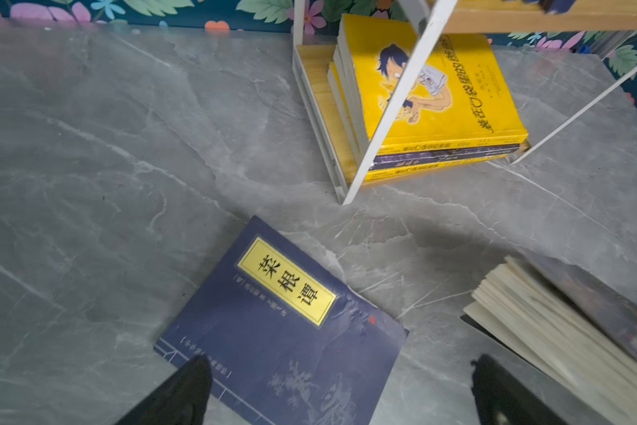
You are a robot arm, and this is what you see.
Input: Picture this frame reflected across its vertical center line. On which side of the yellow book at <459, 110>, right or left, does the navy book at <301, 347> land?
Output: Right.
Input: Which word wrongly describes where the yellow book at <459, 110> is relative to the navy book at <301, 347>, left or right?
Output: Left.
